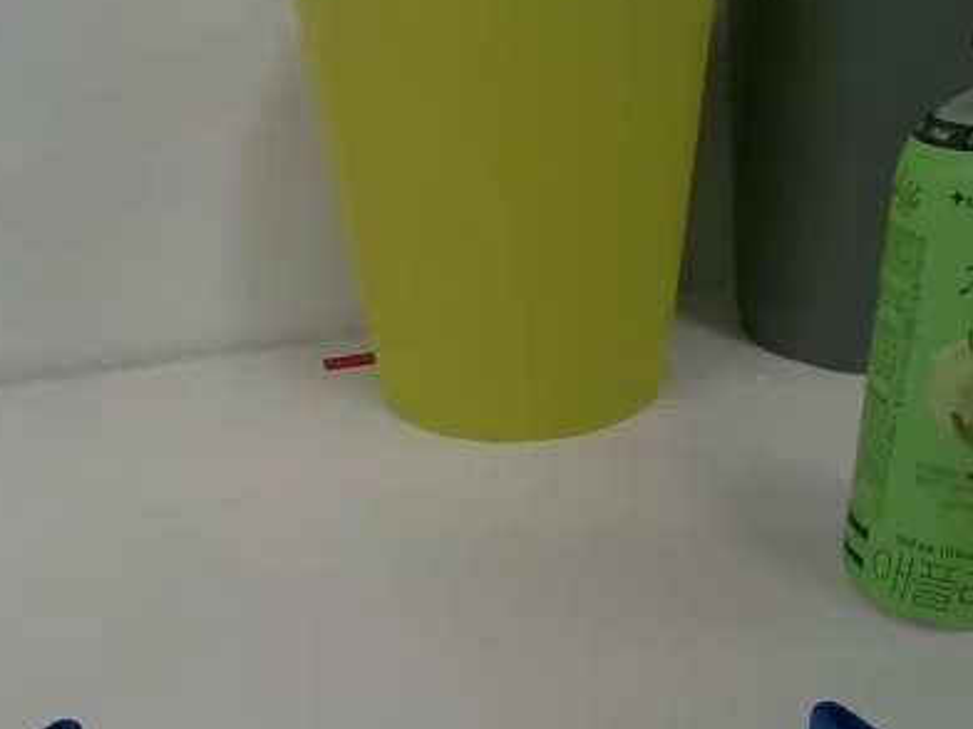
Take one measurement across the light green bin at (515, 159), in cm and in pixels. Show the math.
Real span ≈ 16.8 cm
Edge pixels: (340, 199), (694, 167)
Span in pixels = sqrt((694 - 340)^2 + (199 - 167)^2) = 355 px
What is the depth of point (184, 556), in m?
0.416
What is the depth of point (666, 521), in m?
0.410
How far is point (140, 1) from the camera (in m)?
0.514
